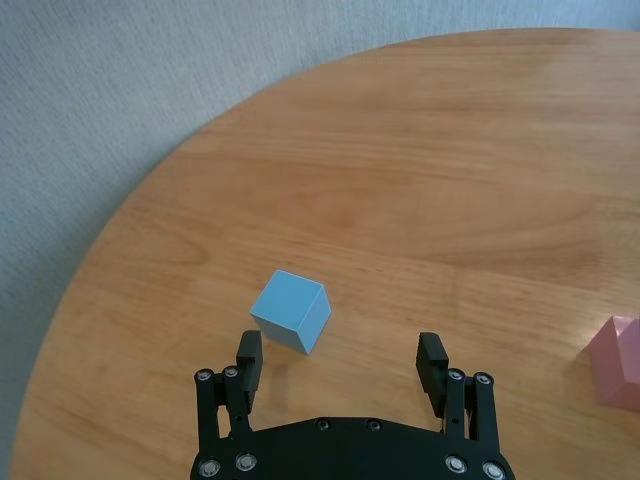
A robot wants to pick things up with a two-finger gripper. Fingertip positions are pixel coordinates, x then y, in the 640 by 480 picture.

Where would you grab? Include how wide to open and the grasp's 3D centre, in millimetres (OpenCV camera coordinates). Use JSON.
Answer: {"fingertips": [[243, 343], [345, 290]], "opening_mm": 67, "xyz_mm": [-12, 42, 229]}

